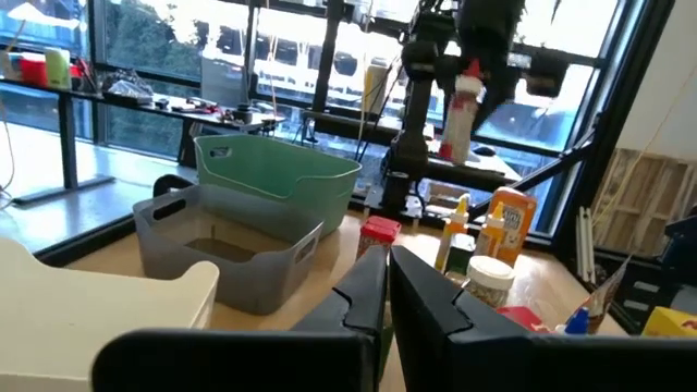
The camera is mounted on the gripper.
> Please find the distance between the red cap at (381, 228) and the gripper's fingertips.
~36.6 cm.
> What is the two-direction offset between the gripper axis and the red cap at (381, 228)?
2.9 cm right, 14.2 cm down.
